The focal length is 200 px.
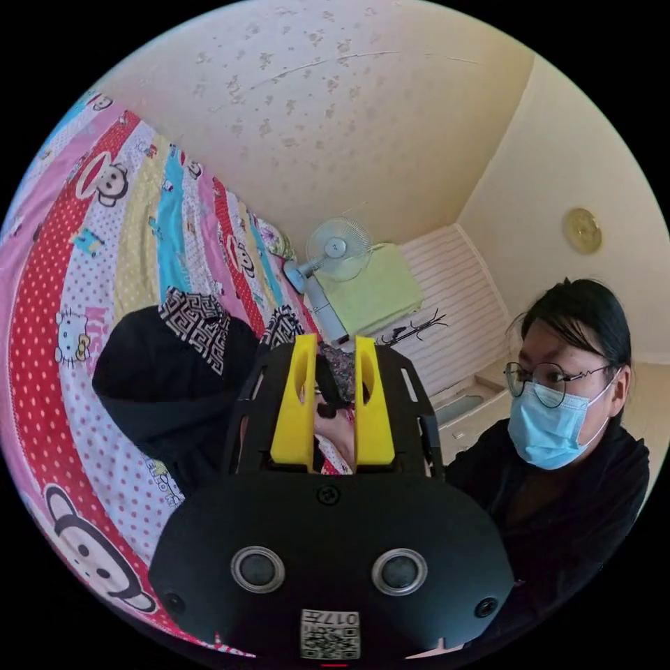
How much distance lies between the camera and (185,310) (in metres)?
0.347

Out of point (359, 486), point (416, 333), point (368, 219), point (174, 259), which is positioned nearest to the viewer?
point (359, 486)

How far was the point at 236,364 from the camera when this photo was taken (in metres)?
0.451

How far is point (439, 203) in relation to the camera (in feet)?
5.705

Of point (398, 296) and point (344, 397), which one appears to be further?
point (398, 296)

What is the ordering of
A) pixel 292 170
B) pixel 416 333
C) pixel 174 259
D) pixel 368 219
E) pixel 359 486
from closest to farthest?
1. pixel 359 486
2. pixel 174 259
3. pixel 292 170
4. pixel 368 219
5. pixel 416 333

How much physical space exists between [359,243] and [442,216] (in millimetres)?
1887

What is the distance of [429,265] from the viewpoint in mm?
2486

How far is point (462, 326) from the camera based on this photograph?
8.004 ft

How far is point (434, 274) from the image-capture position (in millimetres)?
2479

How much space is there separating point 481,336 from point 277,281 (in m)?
2.782

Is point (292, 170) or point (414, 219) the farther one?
point (414, 219)

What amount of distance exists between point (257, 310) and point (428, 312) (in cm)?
238.0

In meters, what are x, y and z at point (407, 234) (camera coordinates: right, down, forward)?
(0.929, -1.427, 2.289)

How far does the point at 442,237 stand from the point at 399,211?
3.860ft

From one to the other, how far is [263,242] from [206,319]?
0.833m

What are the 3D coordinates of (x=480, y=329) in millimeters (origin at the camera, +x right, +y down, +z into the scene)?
(2048, -193, 2390)

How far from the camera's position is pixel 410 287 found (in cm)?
222.4

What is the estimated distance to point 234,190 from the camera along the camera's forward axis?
0.800 metres

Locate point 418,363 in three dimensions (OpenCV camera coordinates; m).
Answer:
(1.078, 0.277, 2.501)

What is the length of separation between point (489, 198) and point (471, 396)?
8.087 ft

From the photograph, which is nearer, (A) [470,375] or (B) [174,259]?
(B) [174,259]

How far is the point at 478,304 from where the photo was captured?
237.1 cm
